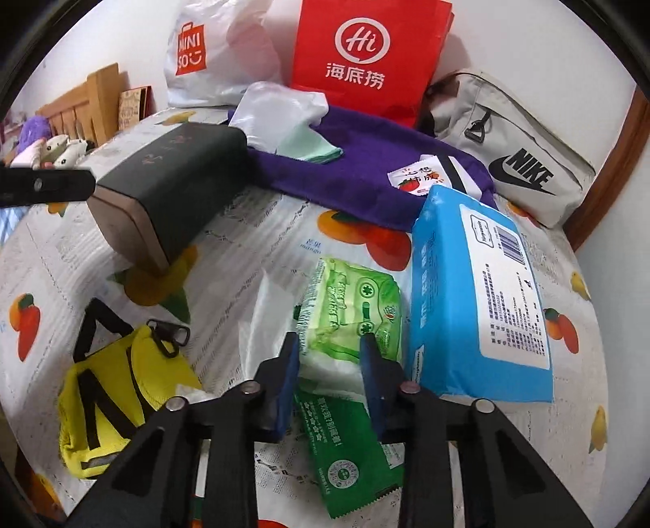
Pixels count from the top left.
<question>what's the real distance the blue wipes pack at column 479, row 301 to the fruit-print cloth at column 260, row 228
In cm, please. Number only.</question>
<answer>16.4</answer>
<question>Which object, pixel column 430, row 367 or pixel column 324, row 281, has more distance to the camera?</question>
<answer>pixel column 324, row 281</answer>
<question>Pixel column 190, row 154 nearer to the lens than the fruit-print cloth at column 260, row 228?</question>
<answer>yes</answer>
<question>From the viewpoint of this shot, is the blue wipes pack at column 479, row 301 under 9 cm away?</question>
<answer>no</answer>
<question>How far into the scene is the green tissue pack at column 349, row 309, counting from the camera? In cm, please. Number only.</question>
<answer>12.9</answer>
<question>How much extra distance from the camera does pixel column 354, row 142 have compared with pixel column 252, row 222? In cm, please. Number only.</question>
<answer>11.8</answer>
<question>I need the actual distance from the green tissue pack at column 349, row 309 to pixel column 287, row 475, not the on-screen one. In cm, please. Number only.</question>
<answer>9.6</answer>
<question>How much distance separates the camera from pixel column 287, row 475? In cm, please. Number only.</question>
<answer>9.7</answer>
